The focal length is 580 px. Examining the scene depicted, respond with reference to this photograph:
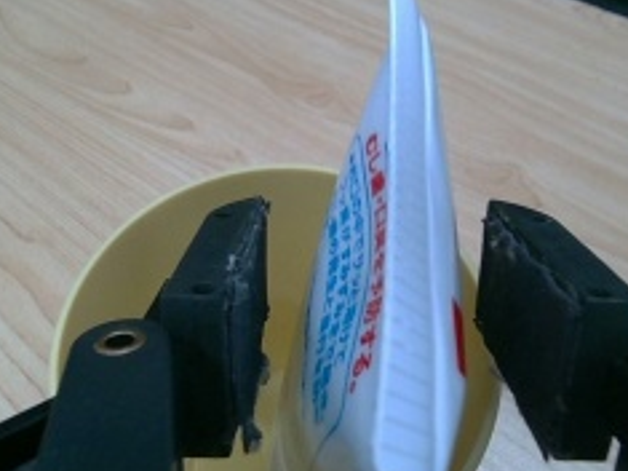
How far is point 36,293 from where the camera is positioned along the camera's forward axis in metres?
0.239

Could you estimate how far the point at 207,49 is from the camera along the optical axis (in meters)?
0.339

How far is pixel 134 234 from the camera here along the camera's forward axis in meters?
0.130

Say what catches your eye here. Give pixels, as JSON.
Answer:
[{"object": "white tube", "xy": [391, 309]}]

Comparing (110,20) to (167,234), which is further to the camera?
(110,20)

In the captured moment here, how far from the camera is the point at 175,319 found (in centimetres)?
7.4

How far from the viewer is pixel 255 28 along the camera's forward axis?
35.0cm

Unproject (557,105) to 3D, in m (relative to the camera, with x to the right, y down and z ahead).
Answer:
(0.128, -0.068, 0.300)

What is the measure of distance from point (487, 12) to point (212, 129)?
0.622ft

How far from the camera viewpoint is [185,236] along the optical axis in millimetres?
137

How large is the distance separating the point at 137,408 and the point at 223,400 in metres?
0.019

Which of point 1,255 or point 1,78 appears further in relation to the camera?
point 1,78

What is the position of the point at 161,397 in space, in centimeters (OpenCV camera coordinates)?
(-1.6, 1.7, 6.1)

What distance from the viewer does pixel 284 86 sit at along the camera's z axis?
0.315 metres

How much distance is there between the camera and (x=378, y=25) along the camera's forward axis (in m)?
0.350

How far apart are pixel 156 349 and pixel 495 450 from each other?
16.1 cm

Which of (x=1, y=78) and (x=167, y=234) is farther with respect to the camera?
(x=1, y=78)

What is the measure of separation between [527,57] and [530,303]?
28.1cm
